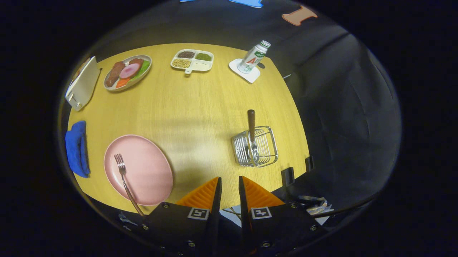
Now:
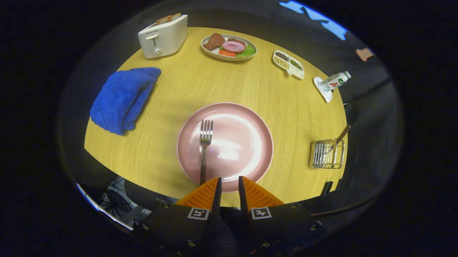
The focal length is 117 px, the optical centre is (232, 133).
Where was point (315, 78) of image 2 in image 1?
[233, 62]
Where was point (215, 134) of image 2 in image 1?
[126, 162]
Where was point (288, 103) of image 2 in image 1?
[188, 106]
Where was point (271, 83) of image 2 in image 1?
[166, 92]
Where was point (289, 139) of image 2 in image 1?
[196, 145]
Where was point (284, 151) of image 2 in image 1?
[194, 159]
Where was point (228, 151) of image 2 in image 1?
[138, 175]
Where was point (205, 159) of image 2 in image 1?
[128, 185]
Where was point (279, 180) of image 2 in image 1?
hidden
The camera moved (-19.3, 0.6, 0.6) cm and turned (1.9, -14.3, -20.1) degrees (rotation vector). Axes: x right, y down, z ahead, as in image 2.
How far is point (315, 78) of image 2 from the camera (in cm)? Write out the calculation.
Match in image 1: (233, 62)
Lens distortion: too large to triangulate
Estimated depth ≈ 42.7 cm
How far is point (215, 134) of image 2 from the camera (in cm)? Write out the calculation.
Match in image 1: (126, 162)
Lens distortion: too large to triangulate
Estimated depth ≈ 24.5 cm
